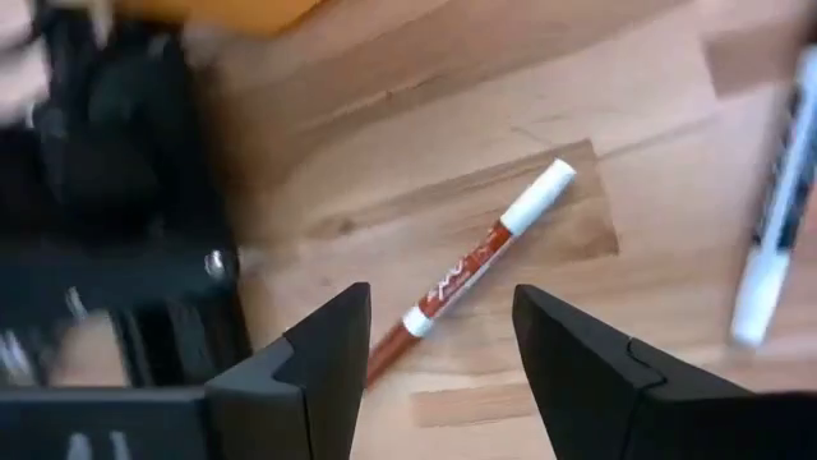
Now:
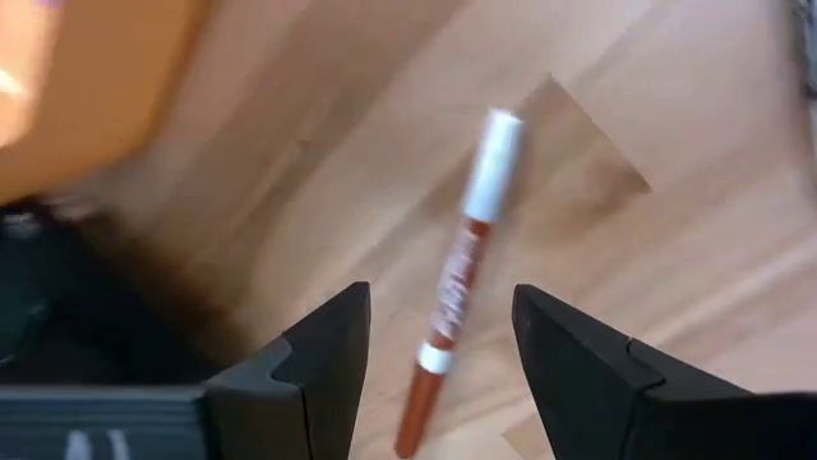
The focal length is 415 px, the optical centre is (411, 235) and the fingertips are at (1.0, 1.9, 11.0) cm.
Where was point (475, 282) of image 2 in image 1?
[477, 271]
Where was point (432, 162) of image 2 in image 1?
[470, 158]
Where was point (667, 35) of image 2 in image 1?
[687, 146]
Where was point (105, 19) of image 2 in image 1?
out of view
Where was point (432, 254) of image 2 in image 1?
[435, 226]
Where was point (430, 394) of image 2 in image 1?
[402, 347]
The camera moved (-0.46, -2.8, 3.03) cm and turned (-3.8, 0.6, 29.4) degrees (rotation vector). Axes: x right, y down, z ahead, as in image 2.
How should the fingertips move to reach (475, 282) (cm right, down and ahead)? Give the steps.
Same point in image 1: (477, 271)
Lens distortion: small
With the camera's turn undone = (477, 271) rotated by (3.8, -0.6, -29.4) degrees = (475, 209)
Parallax in y = 209 − 282 = -73 px
Pixels from centre = 209 − 235 = -26 px
Depth = (focal length × move down − pixels from centre × move ahead) ÷ parallax = (415 × (-2.8) − (-26) × 3.03) ÷ (-73) = (-1162 − (-78.78)) ÷ (-73) = -1083.22 ÷ (-73) = 14.8 cm
Right of the camera = (x − centre x) × depth ÷ focal length = (475 − 411) × 14.8 ÷ 415 = 2.3 cm
Down from the camera = (y − centre y) × depth ÷ focal length = (282 − 235) × 14.8 ÷ 415 = 1.7 cm
Offset = (right, down, depth) − fingertips = (2.3, 1.7, 14.8) − (1.0, 1.9, 11.0) = (1.3, -0.2, 3.8) cm
Between the fingers? no
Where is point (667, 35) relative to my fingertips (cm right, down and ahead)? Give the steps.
Same point in image 1: (687, 146)
Lens distortion: small
With the camera's turn undone = (687, 146) rotated by (3.8, -0.6, -29.4) degrees = (601, -8)
Parallax in x = 601 − 667 = -66 px
Pixels from centre = 601 − 411 = 190 px
Depth = (focal length × move right − pixels from centre × move ahead) ÷ parallax = (415 × (-0.46) − 190 × 3.03) ÷ (-66) = (-190.9 − 575.7) ÷ (-66) = -766.6 ÷ (-66) = 11.6 cm
Right of the camera = (x − centre x) × depth ÷ focal length = (667 − 411) × 11.6 ÷ 415 = 7.2 cm
Down from the camera = (y − centre y) × depth ÷ focal length = (35 − 235) × 11.6 ÷ 415 = -5.6 cm
Offset = (right, down, depth) − fingertips = (7.2, -5.6, 11.6) − (1.0, 1.9, 11.0) = (6.2, -7.5, 0.6) cm
Between the fingers? no
